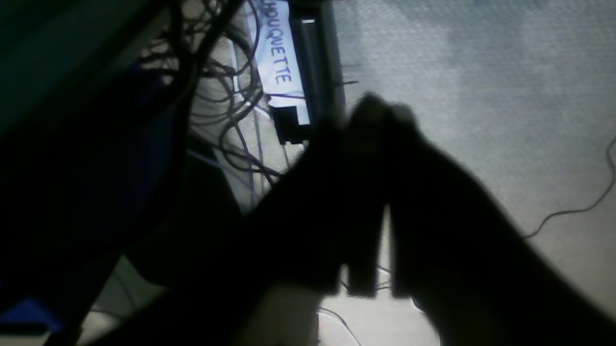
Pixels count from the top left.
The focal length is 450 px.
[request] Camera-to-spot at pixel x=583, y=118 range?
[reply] 69.2 cm
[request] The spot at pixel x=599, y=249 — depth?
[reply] 85.1 cm
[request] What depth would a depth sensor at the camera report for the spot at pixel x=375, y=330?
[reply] 104.8 cm
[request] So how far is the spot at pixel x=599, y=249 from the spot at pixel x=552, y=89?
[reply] 40.0 cm
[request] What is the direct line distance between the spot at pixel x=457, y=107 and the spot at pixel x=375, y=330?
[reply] 58.7 cm
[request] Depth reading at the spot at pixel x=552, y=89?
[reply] 67.2 cm
